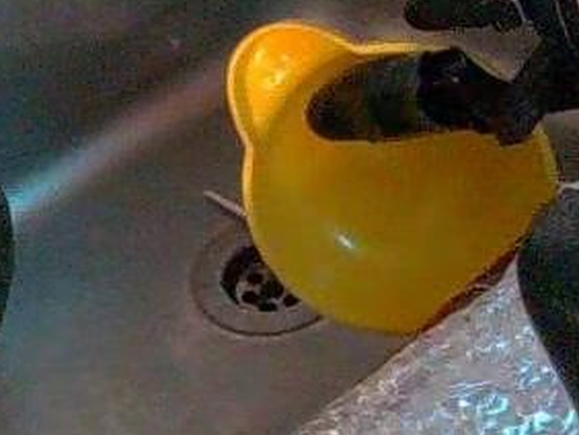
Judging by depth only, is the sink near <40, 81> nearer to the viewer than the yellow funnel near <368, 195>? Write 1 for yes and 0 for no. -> 0
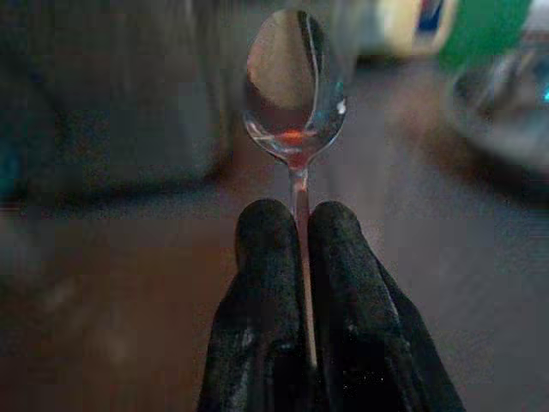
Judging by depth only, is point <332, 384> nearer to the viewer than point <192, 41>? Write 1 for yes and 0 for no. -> 1
